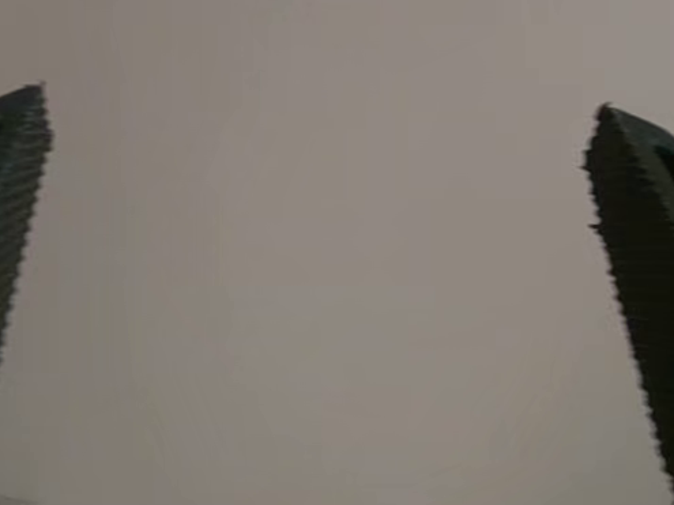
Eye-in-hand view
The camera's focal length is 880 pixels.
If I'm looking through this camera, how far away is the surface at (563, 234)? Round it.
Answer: 62 cm.
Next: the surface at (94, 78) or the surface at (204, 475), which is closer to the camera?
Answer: The surface at (94, 78).
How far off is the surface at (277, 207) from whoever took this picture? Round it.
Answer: 61 cm.
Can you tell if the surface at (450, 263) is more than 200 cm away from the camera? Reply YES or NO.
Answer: NO.
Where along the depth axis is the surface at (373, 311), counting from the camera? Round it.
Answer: 68 cm.
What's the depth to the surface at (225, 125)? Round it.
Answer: 56 cm.
